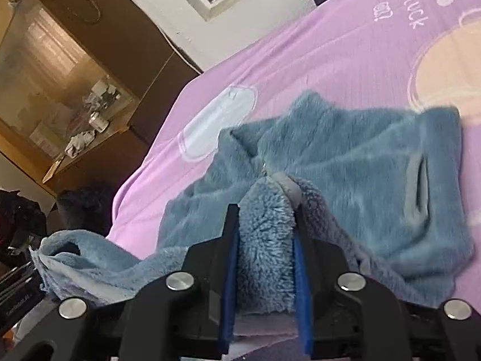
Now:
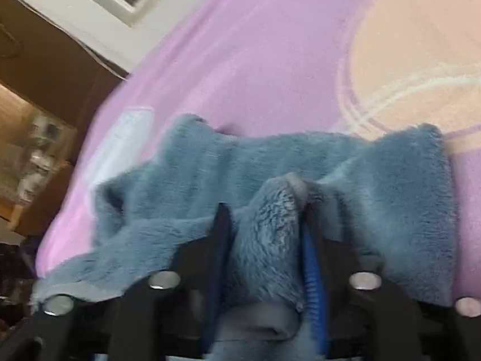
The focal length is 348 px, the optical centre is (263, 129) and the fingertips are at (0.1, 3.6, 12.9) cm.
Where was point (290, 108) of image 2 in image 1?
[377, 97]
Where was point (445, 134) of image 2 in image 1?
[461, 116]
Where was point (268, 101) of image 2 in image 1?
[362, 91]
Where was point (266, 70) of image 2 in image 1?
[361, 73]
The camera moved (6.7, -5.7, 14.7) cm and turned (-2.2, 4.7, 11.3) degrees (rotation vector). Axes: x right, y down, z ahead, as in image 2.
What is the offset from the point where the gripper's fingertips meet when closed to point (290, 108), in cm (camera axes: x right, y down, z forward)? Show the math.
Same point in image 1: (377, 97)
Lens distortion: too large to triangulate
Estimated depth ≈ 22.7 cm
Right of the camera = (x − centre x) × depth / focal length = (290 − 263) × 22.7 / 348 = 1.8 cm
Down from the camera = (y − centre y) × depth / focal length = (108 − 129) × 22.7 / 348 = -1.4 cm
Offset = (right, down, depth) − fingertips = (1.8, -1.4, 22.7) − (0.1, 3.6, 12.9) = (1.7, -5.0, 9.8) cm
Between the fingers? no
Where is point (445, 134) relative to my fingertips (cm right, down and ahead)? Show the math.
Same point in image 1: (461, 116)
Lens distortion: too large to triangulate
Estimated depth ≈ 13.9 cm
Right of the camera ≈ 8.1 cm
Down from the camera ≈ 0.2 cm
Offset = (right, down, depth) − fingertips = (8.1, 0.2, 13.9) − (0.1, 3.6, 12.9) = (8.0, -3.4, 1.0) cm
Between the fingers? no
